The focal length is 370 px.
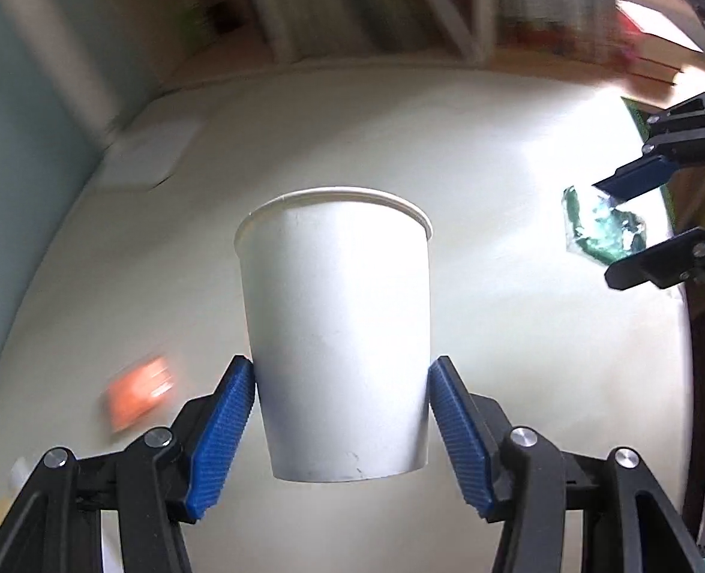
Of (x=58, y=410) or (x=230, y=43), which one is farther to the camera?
(x=230, y=43)

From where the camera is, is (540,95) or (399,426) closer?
(399,426)

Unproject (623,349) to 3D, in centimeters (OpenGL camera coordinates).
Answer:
(18.1, -4.2, -19.6)

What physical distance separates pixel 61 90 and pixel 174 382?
36.1cm

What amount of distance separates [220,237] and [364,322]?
23.7 cm

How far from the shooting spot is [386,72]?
388 millimetres

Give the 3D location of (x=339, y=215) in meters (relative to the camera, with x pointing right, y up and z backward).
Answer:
(-0.004, 0.021, -0.109)

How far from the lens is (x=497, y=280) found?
0.238m

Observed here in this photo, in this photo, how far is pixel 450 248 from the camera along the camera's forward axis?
257 mm

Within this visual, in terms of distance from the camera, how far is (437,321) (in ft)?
0.763

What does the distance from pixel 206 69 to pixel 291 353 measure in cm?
57.5

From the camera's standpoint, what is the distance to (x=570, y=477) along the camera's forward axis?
0.064 meters

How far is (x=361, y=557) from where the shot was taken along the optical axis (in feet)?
0.557

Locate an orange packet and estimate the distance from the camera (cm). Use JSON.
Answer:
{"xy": [138, 393], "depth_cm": 22.8}

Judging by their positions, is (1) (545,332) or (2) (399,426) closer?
(2) (399,426)

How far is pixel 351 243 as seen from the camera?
108mm

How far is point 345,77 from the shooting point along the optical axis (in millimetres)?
397

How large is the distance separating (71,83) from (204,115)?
0.186 m

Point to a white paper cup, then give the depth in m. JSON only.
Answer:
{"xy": [336, 330], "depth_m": 0.101}
